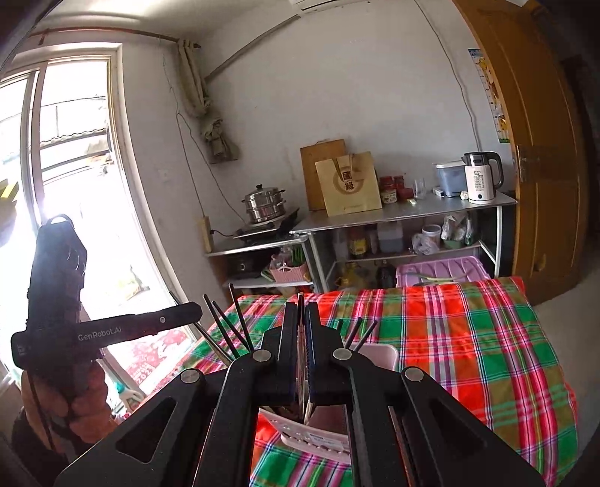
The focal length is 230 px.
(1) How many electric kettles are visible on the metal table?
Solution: One kettle
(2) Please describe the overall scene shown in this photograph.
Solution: The photograph shows a domestic room with pale walls, a bright window on the left and an open brown door on the right. A table covered with a colourful plaid cloth stands in the foreground and holds a light-coloured basket containing chopsticks or similar slender sticks. Behind it, metal tables and shelves along the wall hold cookware, containers and other household items.
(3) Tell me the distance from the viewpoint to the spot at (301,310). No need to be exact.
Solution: about 119mm
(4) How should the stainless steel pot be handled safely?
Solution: It should be held by its handles and kept level, with care taken in case it is hot.
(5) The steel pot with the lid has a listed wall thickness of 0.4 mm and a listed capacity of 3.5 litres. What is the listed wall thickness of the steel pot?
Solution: 0.4 mm
